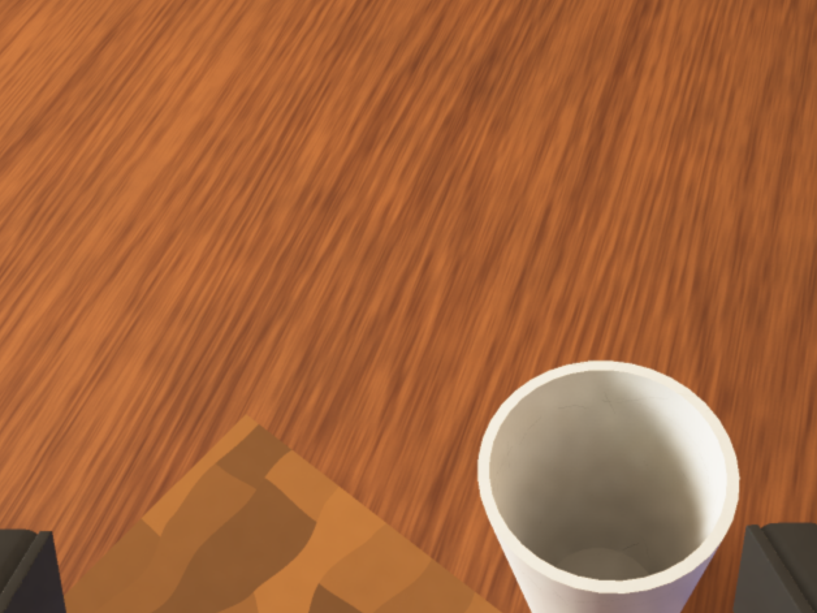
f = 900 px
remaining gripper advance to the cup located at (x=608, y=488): 6.1 in
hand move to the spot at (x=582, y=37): 4.2 in to the right / 1.3 in up / 17.0 in forward
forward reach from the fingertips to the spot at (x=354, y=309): 11.4 in
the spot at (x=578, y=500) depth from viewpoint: 12.0 in
